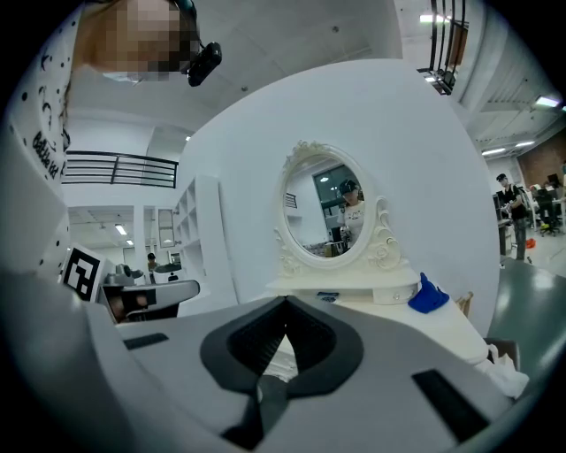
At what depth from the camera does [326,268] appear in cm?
65.3

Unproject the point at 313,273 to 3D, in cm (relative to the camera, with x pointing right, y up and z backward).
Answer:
(15.5, -24.3, -69.6)

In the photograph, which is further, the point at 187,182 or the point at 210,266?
the point at 187,182

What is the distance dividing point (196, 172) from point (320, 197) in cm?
206.6

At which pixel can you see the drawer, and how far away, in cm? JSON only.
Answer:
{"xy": [394, 294], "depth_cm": 37.7}

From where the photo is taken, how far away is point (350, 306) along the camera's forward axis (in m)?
0.477

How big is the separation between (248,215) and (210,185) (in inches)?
24.46

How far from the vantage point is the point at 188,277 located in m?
1.437

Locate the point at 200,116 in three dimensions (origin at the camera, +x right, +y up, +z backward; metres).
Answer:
(-2.988, 3.984, -3.418)

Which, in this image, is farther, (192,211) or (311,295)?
(192,211)

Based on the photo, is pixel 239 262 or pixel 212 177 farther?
pixel 212 177

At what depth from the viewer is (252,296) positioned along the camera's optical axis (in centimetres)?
106.1

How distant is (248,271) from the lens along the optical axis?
1073 millimetres

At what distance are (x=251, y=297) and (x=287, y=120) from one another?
1.415 metres

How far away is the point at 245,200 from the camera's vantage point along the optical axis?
1057 mm

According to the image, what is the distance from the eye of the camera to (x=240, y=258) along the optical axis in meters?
1.124

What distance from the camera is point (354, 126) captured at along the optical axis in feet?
1.799

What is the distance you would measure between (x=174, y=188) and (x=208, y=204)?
2.750m
